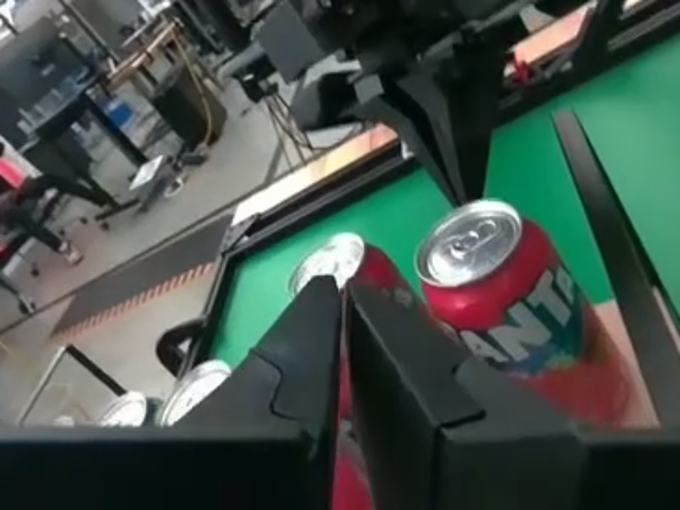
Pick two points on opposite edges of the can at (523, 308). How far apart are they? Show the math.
True size: about 14.1 cm
Endpoints: (438, 223), (625, 409)
Apparent size = sqrt((625 - 438)^2 + (409 - 223)^2) = 264 px
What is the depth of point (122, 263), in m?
3.898
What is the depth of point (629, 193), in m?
0.479
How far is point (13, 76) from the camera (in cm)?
411.5
